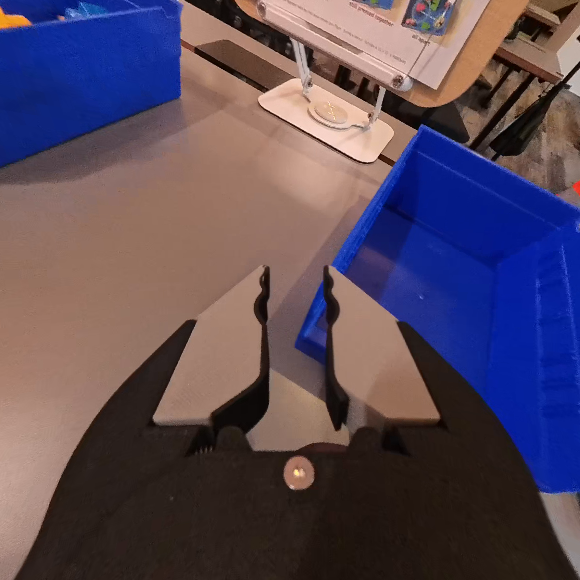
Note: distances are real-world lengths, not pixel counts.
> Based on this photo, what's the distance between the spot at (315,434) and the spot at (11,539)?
19cm
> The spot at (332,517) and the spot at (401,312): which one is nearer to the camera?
The spot at (332,517)
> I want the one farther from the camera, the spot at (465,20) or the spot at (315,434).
The spot at (465,20)
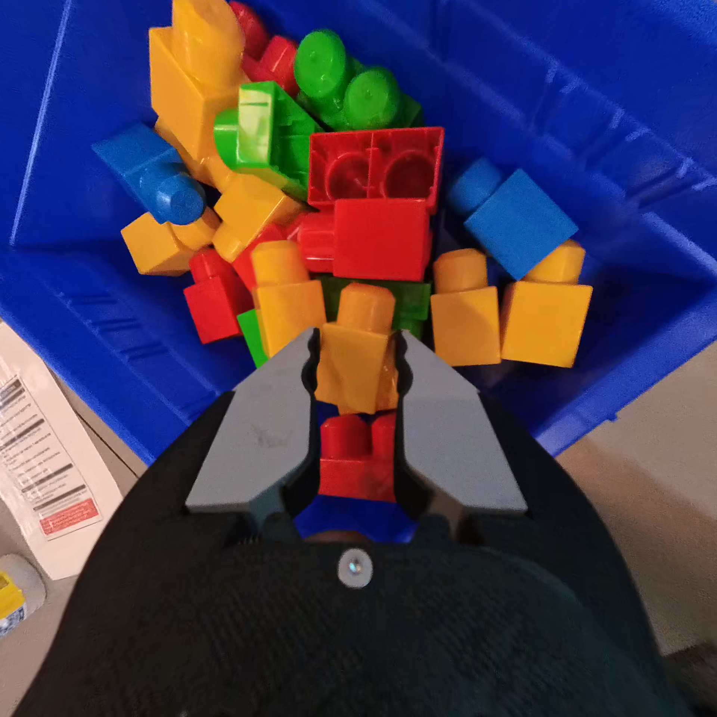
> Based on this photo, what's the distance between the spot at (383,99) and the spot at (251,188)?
8cm
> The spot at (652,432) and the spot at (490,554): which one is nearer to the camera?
The spot at (490,554)
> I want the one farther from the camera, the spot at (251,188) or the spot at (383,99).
The spot at (251,188)
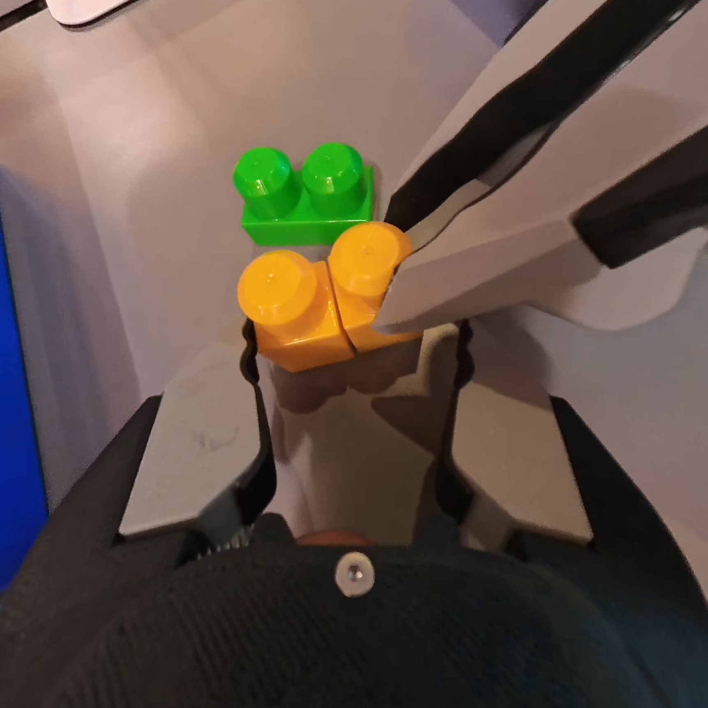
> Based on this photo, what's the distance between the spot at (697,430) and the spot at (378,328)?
13cm
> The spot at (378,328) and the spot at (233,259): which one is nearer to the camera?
The spot at (378,328)
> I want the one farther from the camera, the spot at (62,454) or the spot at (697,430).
The spot at (62,454)
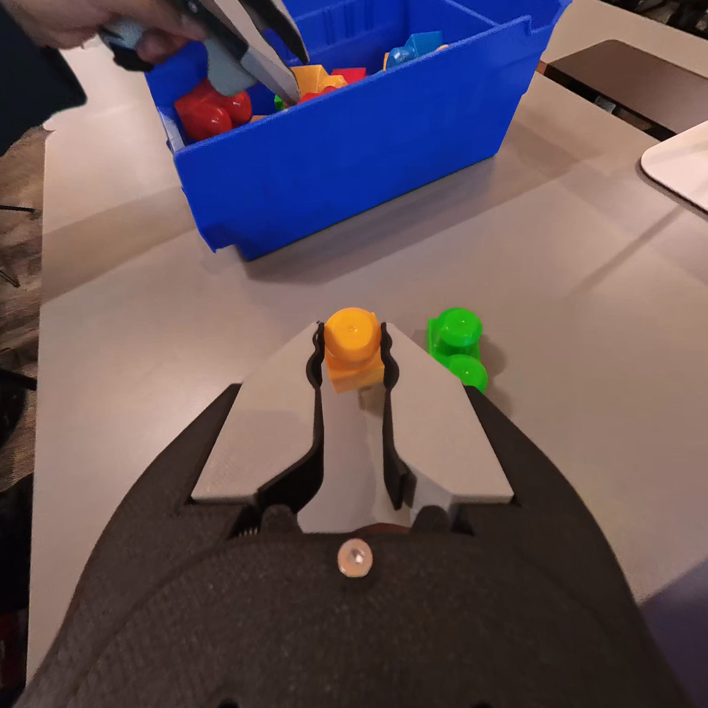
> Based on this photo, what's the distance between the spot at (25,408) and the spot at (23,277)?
74cm
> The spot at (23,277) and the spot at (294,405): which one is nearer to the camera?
The spot at (294,405)
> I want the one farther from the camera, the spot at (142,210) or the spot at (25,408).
The spot at (25,408)
